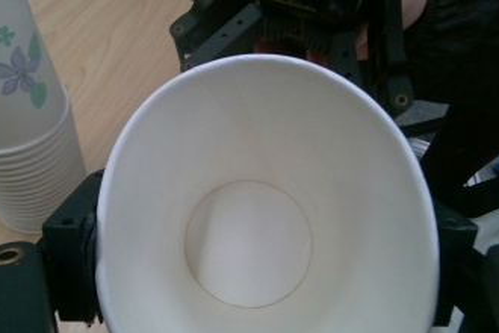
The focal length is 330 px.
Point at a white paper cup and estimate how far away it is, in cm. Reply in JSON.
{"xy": [266, 261], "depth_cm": 11.5}
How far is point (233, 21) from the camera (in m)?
0.163
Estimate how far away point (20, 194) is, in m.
0.207
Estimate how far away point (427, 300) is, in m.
0.067
